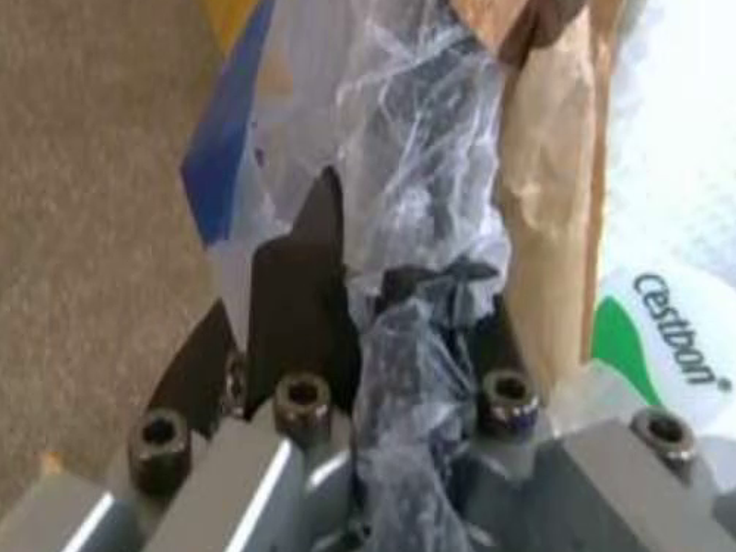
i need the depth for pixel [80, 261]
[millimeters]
~449 mm
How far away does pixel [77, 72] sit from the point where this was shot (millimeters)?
~506 mm
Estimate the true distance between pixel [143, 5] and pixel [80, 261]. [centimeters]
~19.6 cm
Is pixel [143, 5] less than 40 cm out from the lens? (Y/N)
N
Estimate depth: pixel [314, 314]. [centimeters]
~11.3 cm
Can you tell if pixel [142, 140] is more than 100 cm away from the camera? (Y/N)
N
